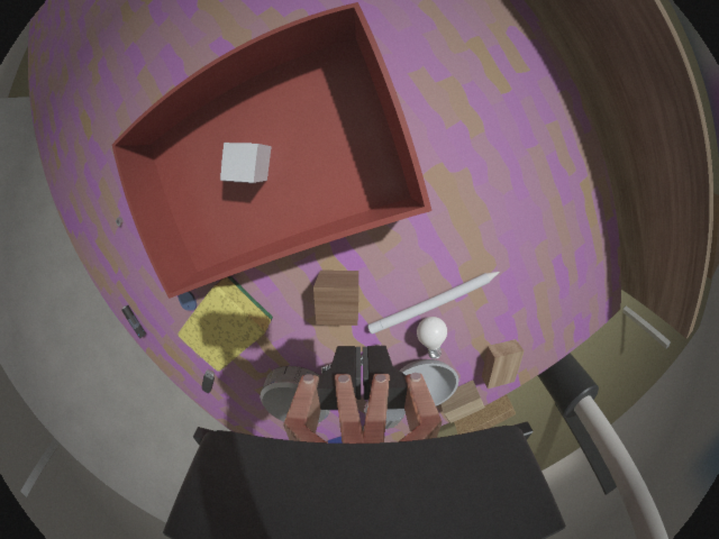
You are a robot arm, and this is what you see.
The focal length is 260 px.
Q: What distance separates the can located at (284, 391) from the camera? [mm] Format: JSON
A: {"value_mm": 253}
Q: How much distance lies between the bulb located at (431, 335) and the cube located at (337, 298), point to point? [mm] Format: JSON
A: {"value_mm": 96}
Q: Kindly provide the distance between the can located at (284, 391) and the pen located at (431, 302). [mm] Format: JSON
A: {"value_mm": 183}
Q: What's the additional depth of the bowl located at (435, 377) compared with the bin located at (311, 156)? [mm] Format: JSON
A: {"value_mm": 88}
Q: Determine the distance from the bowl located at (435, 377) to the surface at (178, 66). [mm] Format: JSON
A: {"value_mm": 451}
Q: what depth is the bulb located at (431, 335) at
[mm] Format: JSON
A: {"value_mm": 228}
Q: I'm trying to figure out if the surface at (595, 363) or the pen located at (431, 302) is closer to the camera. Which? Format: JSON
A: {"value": "pen located at (431, 302)"}
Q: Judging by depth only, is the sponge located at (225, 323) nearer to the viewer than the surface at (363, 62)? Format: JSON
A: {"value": false}
